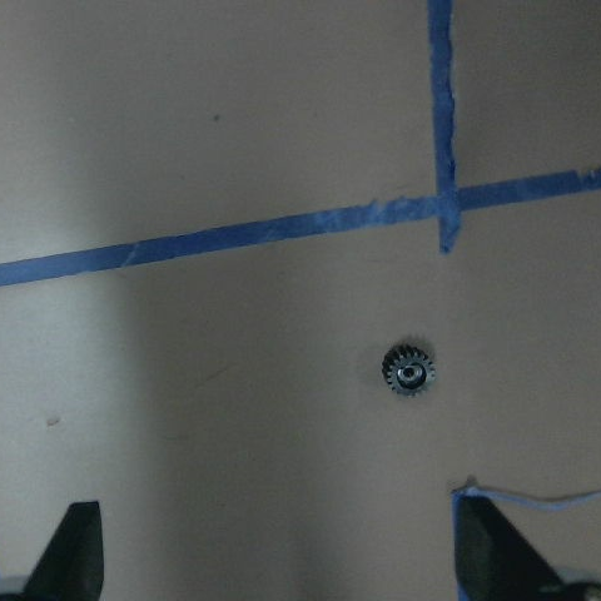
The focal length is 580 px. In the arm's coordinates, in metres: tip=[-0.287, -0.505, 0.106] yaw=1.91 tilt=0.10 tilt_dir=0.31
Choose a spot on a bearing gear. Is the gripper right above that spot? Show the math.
Bearing gear: at (408, 369)
Going straight down, the gripper lands at: (258, 374)
Error right in the image ≈ 0.069 m
Error up in the image ≈ 0.002 m
Image right, in the arm's axes = (cos(yaw), sin(yaw)) = (cos(1.91), sin(1.91)) = (-0.333, 0.943)
Image up, in the arm's axes = (-sin(yaw), cos(yaw)) = (-0.943, -0.333)
Move = error right * image right + error up * image up = 0.069 * (-0.333, 0.943) + 0.002 * (-0.943, -0.333) = (-0.025, 0.064) m
New position = tip + move = (-0.287, -0.505) + (-0.025, 0.064) = (-0.312, -0.441) m
Length of the move = sqrt((-0.025)^2 + 0.064^2) = 0.069 m
Lined up (within 0.02 m)? 0.069 >= 0.02, so no
